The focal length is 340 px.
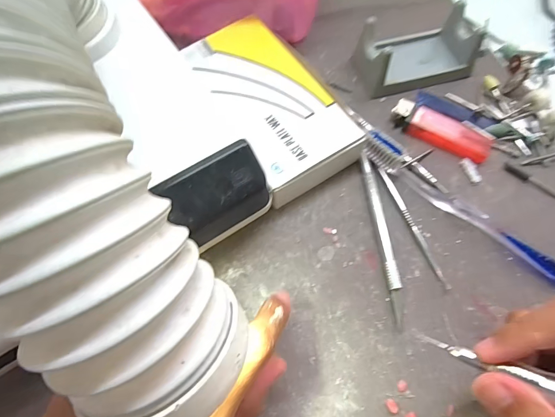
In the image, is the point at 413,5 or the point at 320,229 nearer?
the point at 320,229

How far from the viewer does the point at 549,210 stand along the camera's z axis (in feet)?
0.819

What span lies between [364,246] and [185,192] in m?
0.126

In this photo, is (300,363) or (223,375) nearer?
(223,375)

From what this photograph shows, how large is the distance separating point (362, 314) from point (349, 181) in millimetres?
99

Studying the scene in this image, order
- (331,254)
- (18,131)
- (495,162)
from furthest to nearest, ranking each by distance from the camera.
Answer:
(495,162)
(331,254)
(18,131)

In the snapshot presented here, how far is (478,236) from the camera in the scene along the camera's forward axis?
0.241 m

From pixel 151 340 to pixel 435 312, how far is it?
187 mm

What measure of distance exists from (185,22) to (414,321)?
32.1cm

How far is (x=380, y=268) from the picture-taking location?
232mm

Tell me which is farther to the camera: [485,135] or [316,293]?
[485,135]

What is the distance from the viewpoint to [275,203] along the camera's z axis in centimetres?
25.5

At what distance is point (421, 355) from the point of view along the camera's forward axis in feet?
0.687

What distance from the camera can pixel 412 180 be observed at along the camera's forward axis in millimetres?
258

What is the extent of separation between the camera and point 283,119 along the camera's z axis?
9.88 inches

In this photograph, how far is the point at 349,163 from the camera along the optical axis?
0.268 meters

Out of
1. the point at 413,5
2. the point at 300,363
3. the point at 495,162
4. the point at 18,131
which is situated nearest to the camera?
the point at 18,131

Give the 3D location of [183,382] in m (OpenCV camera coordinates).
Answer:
(-0.028, 0.053, 0.105)

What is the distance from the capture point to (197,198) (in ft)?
0.635

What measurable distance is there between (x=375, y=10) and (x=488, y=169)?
0.655 feet

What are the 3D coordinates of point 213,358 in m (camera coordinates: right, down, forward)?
(-0.021, 0.048, 0.112)

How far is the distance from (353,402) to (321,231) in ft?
0.357

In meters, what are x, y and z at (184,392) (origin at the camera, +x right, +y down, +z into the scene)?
(-0.028, 0.056, 0.105)
